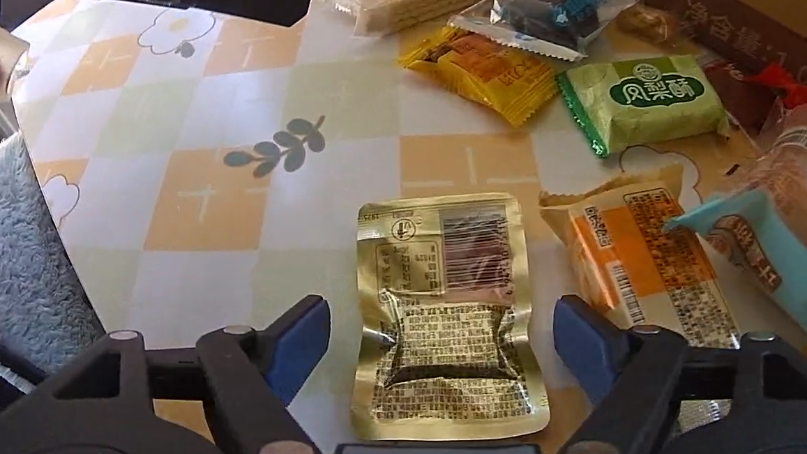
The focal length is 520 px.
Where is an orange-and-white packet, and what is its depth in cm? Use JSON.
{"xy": [637, 254], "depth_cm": 14.7}
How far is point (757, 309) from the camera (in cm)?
15.6
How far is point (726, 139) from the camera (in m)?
0.208
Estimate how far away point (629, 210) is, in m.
0.157
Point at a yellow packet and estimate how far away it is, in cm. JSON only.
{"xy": [483, 67], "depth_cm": 22.7}
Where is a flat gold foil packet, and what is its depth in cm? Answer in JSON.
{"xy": [450, 316], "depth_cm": 14.3}
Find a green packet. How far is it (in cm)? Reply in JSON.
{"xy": [644, 100], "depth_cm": 20.6}
